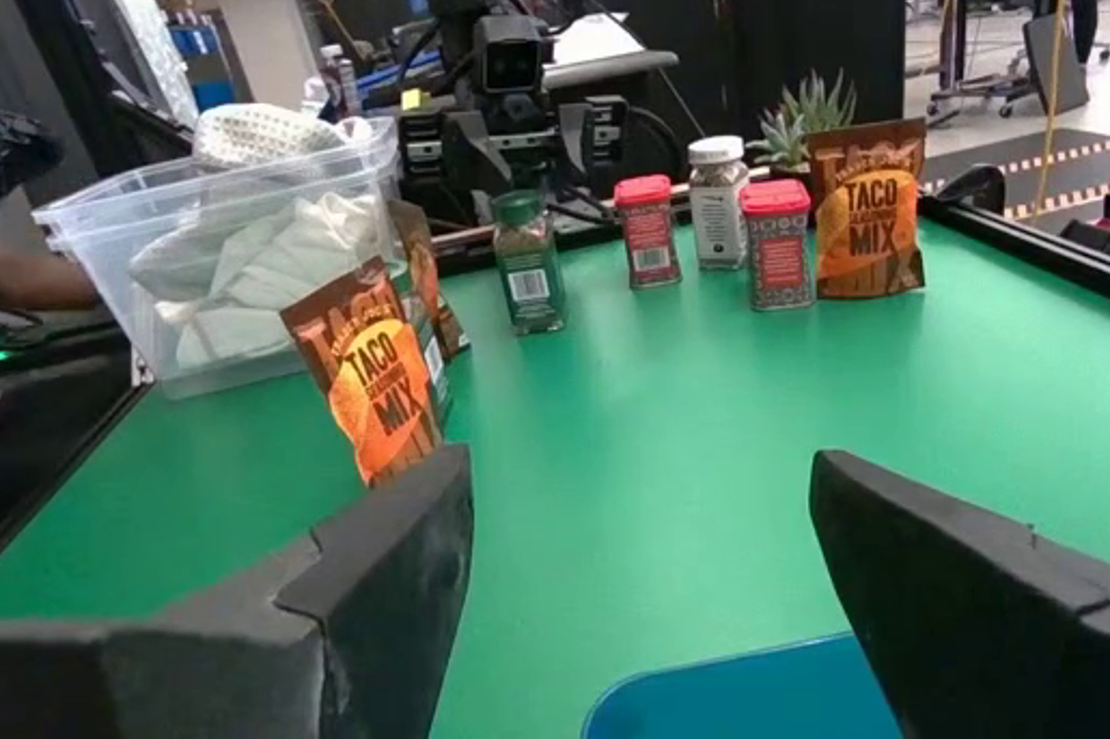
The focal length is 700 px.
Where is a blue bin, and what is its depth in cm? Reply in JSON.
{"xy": [796, 692], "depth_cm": 20.2}
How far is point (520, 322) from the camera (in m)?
0.566
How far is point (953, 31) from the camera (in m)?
4.955
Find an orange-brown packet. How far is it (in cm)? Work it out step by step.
Location: (863, 158)
Edge pixels: (867, 126), (867, 296)
Apparent size = 296 − 126 = 170 px
Actual size ≈ 12.1 cm
Depth = focal length × actual size ÷ apparent size = 700 × 12.1 ÷ 170 = 49.8 cm
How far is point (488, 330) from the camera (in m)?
0.597
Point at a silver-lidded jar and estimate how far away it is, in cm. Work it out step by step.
Location: (718, 179)
Edge pixels: (717, 136), (723, 267)
Apparent size = √((723 − 717)² + (267 − 136)²) = 131 px
Actual size ≈ 11.1 cm
Depth = focal length × actual size ÷ apparent size = 700 × 11.1 ÷ 131 = 59.3 cm
